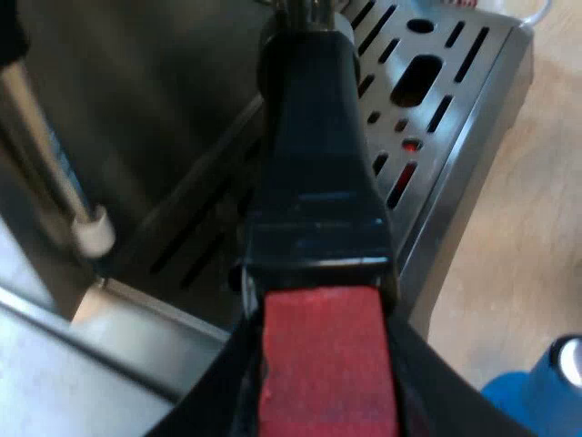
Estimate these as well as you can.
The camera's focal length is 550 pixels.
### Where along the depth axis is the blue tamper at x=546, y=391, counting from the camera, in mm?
201

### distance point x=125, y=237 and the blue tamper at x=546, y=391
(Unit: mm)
178

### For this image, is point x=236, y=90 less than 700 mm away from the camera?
yes

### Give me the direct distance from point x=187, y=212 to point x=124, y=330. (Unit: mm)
63

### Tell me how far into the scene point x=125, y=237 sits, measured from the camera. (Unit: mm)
239

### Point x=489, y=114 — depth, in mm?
307

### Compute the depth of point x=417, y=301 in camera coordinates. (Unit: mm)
233

